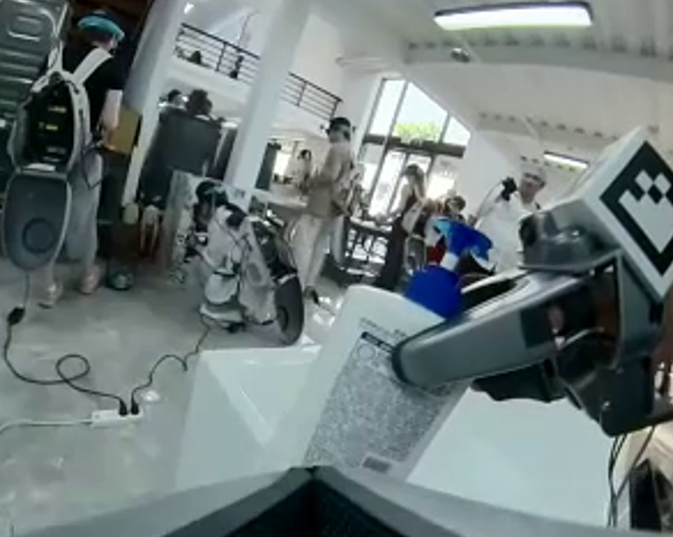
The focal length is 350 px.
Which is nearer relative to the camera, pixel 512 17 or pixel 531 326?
pixel 531 326

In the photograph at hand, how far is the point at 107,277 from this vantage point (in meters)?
2.009

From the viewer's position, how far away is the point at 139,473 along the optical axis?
87.3 cm

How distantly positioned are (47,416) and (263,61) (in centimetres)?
306.8

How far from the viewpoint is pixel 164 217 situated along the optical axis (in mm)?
2673

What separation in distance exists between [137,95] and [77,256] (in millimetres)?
1807

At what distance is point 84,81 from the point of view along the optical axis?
125.3 centimetres

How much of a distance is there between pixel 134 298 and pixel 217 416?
1782 millimetres

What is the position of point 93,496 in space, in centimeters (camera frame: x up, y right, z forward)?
(-63.2, -67.9, 72.7)

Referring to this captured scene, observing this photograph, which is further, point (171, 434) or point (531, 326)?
point (171, 434)

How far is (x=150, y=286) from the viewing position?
2.257m

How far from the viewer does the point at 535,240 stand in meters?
0.199

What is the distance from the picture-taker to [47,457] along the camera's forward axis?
770 millimetres

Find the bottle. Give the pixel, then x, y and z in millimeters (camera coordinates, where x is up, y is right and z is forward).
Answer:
(369,395), at (-69, 19, 181)

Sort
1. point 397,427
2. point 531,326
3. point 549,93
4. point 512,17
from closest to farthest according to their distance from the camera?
point 531,326 → point 397,427 → point 512,17 → point 549,93

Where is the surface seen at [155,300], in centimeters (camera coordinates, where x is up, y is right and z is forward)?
(-19.7, -116.8, 207.9)

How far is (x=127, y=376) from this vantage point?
129.0cm

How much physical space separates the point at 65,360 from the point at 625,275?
67.86 inches
